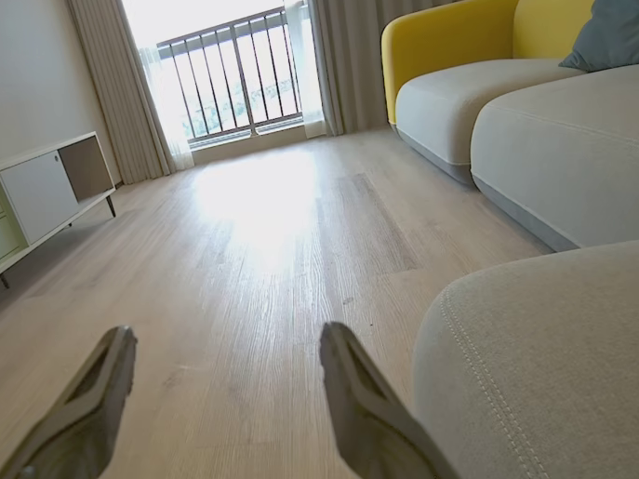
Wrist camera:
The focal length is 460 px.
> The spot at (42, 53) vs the spot at (445, 270): is the first one nearer the camera?
(A) No (B) Yes
(A)
> Please give distance of the spot at (73, 281) from the spot at (48, 12).
(A) 1.6 feet (B) 14.5 feet (C) 6.9 feet (D) 3.3 feet
(C)
> Is it the spot at (48, 12) or the spot at (73, 281) that's closer to the camera?
(A) the spot at (48, 12) (B) the spot at (73, 281)
(B)
> Which lies at a shorter distance from the camera: the spot at (399, 144) or the spot at (204, 32)?
(A) the spot at (399, 144) (B) the spot at (204, 32)
(A)
> The spot at (590, 132) from the spot at (204, 32), distance?
(A) 5.5 feet (B) 3.1 feet (C) 9.9 feet (D) 17.6 feet
(C)
